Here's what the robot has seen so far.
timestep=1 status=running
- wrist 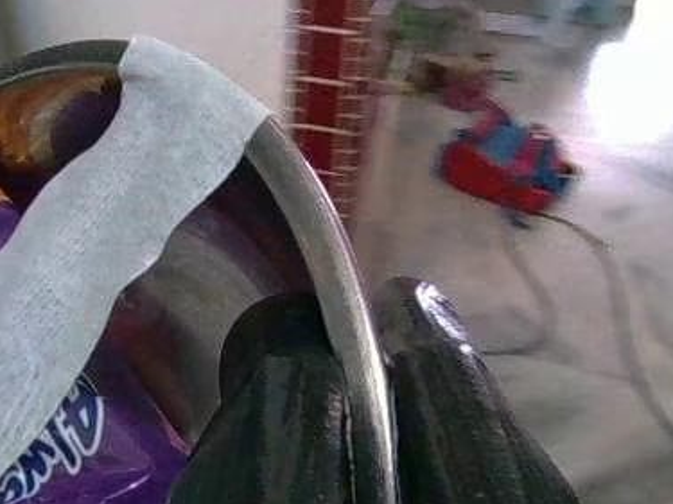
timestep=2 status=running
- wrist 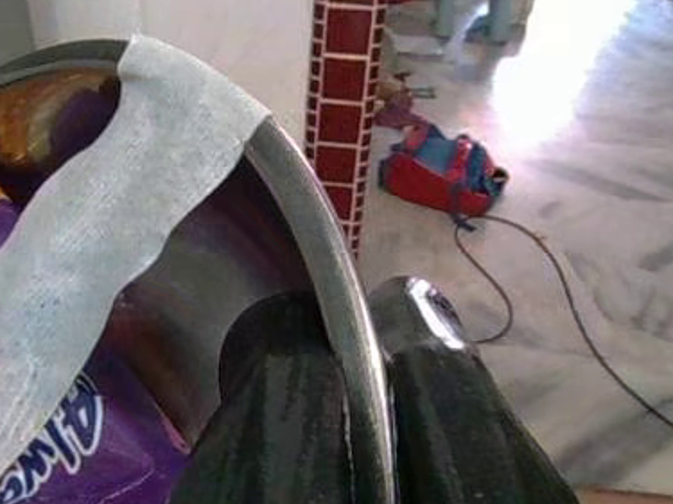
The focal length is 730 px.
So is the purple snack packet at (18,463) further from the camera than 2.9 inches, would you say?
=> Yes
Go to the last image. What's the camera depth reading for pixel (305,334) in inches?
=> 3
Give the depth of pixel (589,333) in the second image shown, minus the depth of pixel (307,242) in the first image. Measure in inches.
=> 48
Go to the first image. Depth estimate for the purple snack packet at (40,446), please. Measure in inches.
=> 4
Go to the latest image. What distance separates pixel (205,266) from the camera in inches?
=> 5
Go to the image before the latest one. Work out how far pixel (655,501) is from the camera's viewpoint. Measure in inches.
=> 38
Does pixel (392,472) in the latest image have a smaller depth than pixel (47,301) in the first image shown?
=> Yes
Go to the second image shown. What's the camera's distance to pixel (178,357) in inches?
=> 5
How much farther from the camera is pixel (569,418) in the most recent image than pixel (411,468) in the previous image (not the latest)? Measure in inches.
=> 42
